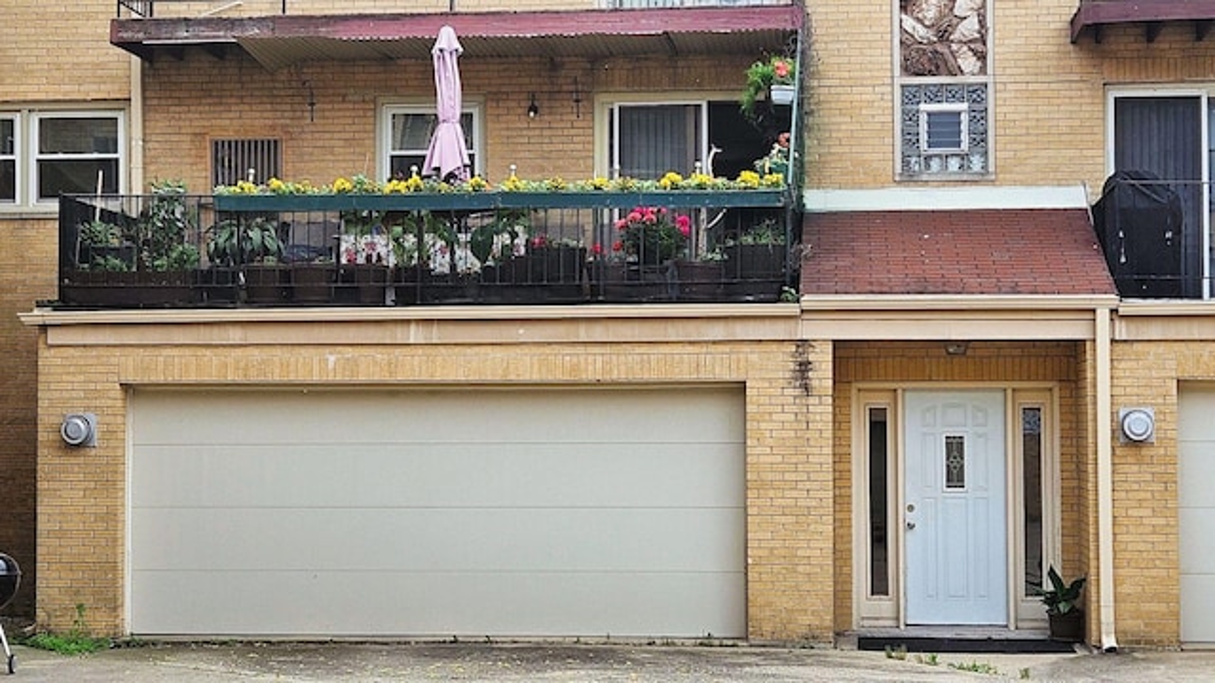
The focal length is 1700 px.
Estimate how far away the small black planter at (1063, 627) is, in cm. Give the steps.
Opposite edges: (1048, 623), (1084, 623)
Physical span ≈ 30.4 cm
Span in the image = 1084 - 1048 = 36 px
Distance from the camera = focal length * physical span / span in the image = 1700 * 30.4 / 36 = 1435.6 cm
